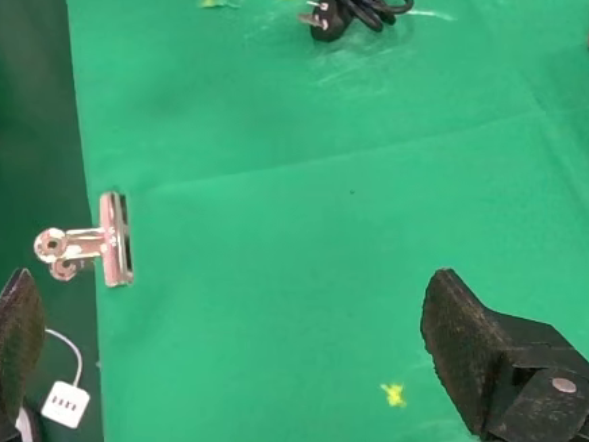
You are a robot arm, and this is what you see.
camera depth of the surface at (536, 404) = 3.9 inches
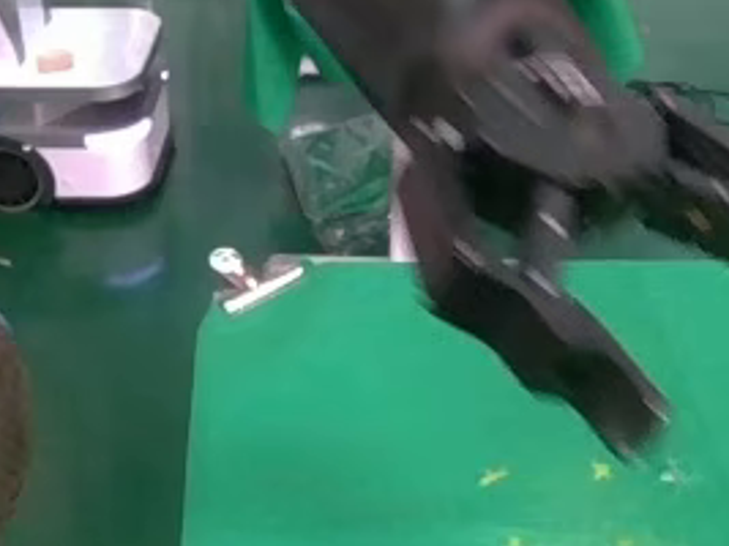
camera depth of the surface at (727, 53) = 123.5 inches
